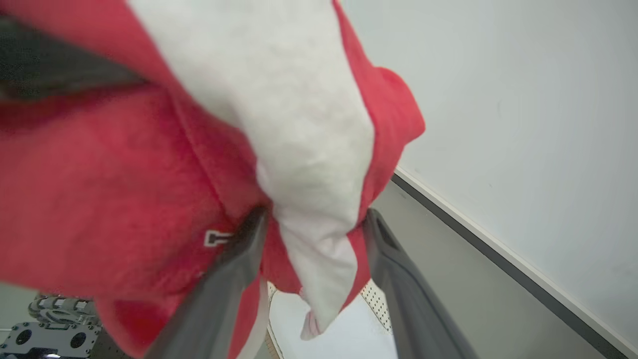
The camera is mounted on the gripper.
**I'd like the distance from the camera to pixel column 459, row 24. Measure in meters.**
0.558 m

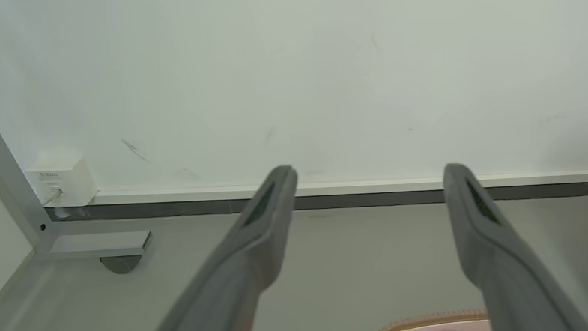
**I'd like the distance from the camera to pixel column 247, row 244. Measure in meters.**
0.085 m

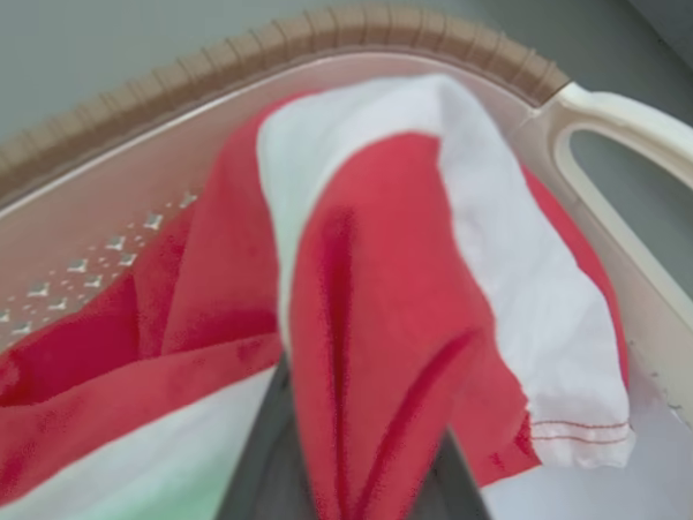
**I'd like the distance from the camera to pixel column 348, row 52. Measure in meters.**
0.155 m

